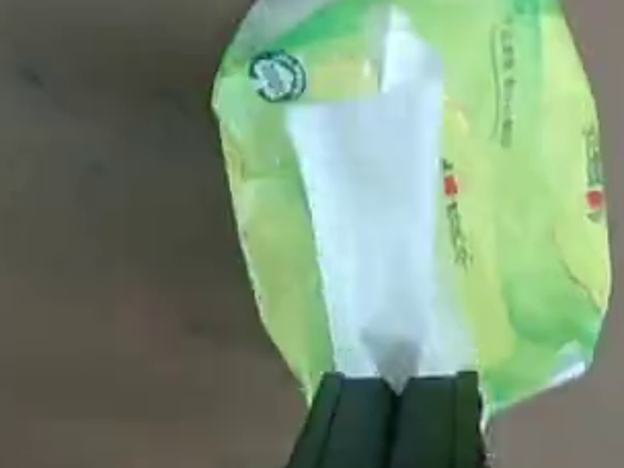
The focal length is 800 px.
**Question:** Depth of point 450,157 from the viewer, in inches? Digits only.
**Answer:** 9

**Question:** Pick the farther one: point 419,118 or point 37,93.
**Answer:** point 37,93

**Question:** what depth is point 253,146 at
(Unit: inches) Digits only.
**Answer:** 9

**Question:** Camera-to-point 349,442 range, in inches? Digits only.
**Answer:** 5

